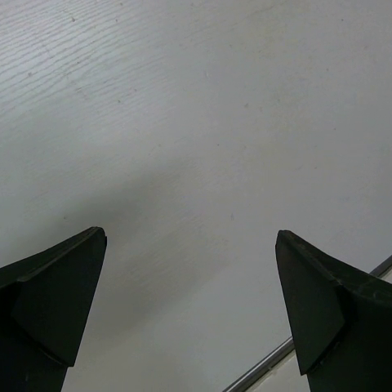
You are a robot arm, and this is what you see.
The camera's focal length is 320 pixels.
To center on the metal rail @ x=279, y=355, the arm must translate right.
